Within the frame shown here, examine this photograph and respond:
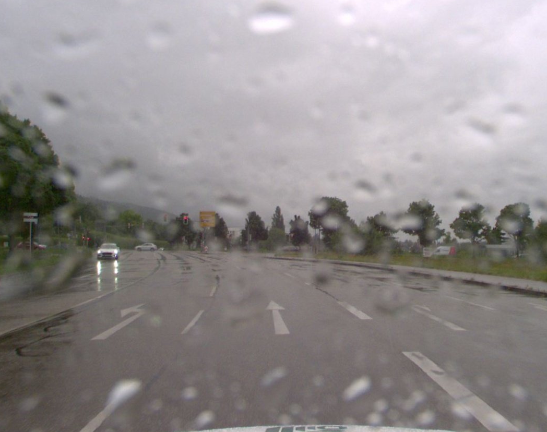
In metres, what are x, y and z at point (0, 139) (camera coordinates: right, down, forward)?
(-18.09, -4.99, 34.99)

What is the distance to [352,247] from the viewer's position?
2798 inches

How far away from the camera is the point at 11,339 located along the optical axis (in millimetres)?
9034

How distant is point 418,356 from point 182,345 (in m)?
3.62

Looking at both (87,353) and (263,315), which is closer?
(87,353)

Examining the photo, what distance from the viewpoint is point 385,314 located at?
10.9 meters

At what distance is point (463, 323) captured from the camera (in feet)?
31.7

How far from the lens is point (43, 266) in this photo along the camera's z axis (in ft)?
105

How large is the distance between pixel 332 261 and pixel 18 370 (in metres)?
40.1

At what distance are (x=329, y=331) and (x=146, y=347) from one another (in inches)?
124

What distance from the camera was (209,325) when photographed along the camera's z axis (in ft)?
32.3

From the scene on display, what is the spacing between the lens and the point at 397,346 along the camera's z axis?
748cm

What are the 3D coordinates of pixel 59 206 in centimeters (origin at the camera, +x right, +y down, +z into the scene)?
(-2204, -88, 5395)

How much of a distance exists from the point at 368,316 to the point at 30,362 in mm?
6468

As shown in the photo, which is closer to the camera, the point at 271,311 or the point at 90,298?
the point at 271,311

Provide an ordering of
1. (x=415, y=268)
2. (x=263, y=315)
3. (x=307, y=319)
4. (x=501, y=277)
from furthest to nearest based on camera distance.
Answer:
1. (x=415, y=268)
2. (x=501, y=277)
3. (x=263, y=315)
4. (x=307, y=319)

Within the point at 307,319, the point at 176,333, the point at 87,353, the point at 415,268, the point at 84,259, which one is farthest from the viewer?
the point at 84,259

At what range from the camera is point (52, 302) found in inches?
576

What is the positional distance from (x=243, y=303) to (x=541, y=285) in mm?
11164

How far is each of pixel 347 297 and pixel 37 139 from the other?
131 feet

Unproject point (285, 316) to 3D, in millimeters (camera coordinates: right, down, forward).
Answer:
(290, 2160, 10899)

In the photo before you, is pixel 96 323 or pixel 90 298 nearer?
pixel 96 323

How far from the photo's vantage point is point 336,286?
60.4 feet
